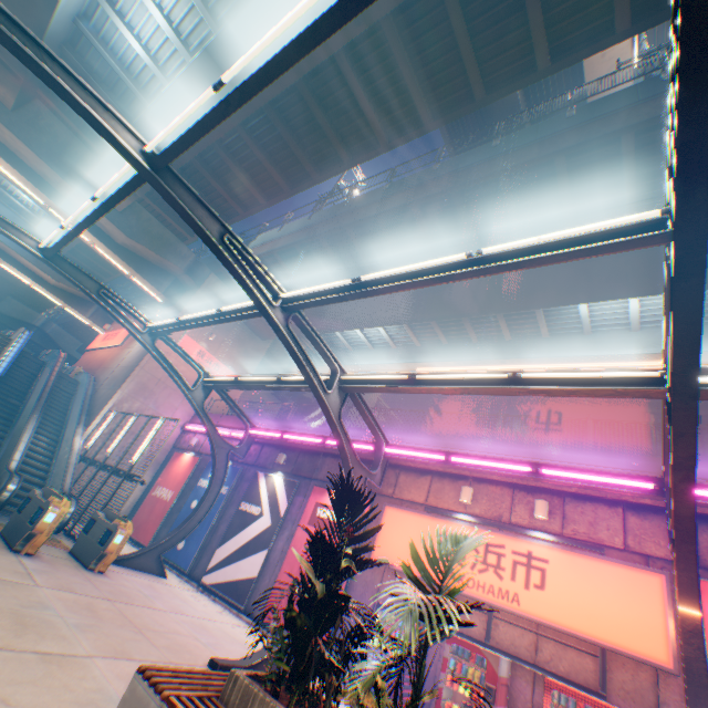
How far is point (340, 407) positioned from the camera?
9938mm

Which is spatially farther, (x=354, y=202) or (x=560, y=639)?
(x=354, y=202)

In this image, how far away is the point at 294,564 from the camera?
1167 centimetres

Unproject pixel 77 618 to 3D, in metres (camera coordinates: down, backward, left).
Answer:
(4.76, -6.36, 4.96)

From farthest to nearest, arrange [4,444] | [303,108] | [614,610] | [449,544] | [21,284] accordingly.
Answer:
[21,284] > [4,444] > [303,108] > [614,610] > [449,544]

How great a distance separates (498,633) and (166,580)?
1083 centimetres

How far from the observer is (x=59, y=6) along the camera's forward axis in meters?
11.6

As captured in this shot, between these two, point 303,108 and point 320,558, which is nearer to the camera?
point 320,558

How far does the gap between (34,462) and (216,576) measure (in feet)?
30.1

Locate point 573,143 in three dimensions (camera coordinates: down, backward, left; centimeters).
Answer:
(-665, -1116, -693)

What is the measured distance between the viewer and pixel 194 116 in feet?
43.1

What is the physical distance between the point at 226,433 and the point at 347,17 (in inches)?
691

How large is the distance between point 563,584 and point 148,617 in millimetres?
9265

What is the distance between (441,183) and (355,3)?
11794 millimetres

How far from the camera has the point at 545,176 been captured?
1236 centimetres

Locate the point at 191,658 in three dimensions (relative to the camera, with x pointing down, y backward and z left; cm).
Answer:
(580, -674, 308)

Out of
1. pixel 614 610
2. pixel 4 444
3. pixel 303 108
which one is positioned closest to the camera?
pixel 614 610

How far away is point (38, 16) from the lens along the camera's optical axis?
12109 millimetres

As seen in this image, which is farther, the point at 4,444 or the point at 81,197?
the point at 81,197

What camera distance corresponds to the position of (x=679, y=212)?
370 cm

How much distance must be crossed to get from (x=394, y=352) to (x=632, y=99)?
15383 millimetres

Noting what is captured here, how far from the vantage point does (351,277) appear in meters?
19.7

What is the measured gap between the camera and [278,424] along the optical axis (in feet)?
55.4
